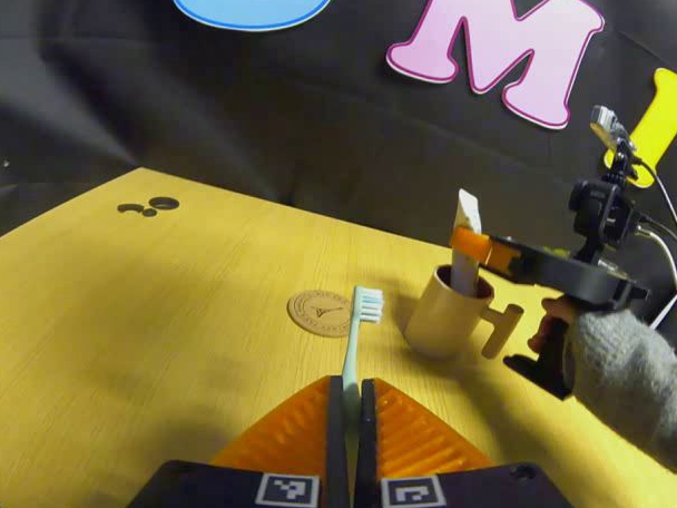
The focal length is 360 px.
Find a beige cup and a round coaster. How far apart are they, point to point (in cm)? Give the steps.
Beige cup: at (443, 320), depth ≈ 36.5 cm
Round coaster: at (320, 309), depth ≈ 41.4 cm
Difference across the image ≈ 13.8 cm
Depth difference = 41.4 - 36.5 = 4.9 cm
Total distance = √(difference across the image² + depth difference²) = √(13.8² + 4.9²) = 14.6 cm
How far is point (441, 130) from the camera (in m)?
0.57
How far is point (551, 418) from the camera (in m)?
0.31
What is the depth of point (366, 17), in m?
0.46
